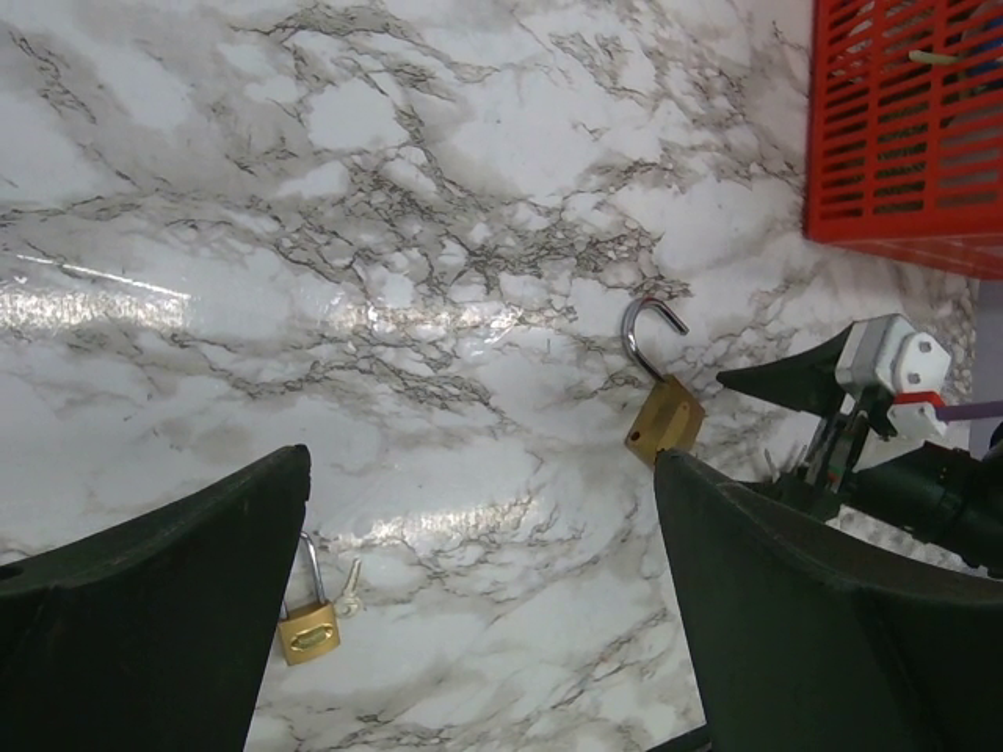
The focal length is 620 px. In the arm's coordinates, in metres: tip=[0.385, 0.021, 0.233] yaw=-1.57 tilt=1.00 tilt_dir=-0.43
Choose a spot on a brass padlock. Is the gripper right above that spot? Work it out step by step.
Brass padlock: at (669, 419)
Where the gripper would land: (277, 416)
Offset right in the image ≈ 0.279 m
Offset up in the image ≈ -0.011 m
Image right, in the arm's axes = (cos(yaw), sin(yaw)) = (cos(-1.57), sin(-1.57)) = (0.001, -1.000)
Image up, in the arm's axes = (-sin(yaw), cos(yaw)) = (1.000, 0.001)
Move = offset right × image right + offset up × image up = 0.279 × (0.001, -1.000) + (-0.011) × (1.000, 0.001) = (-0.011, -0.279) m
Goal = tip + move = (0.385, 0.021) + (-0.011, -0.279) = (0.374, -0.258) m
Distance to move = √((-0.011)² + (-0.279)²) = 0.279 m
Lined up (within 0.02 m)? 0.279 ≥ 0.02, so no
